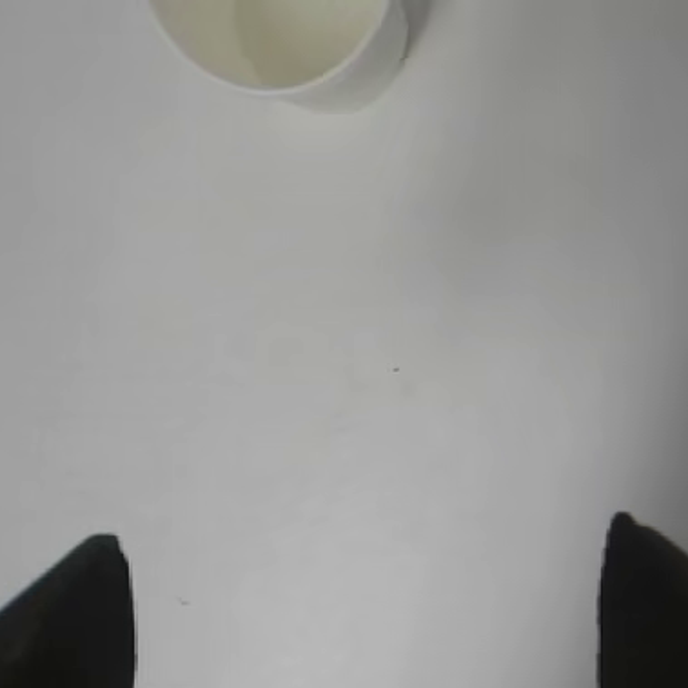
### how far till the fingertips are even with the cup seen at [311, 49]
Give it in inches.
9.0 in

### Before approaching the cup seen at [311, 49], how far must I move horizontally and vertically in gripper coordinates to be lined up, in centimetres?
1.4 cm to the left, then 5.6 cm up

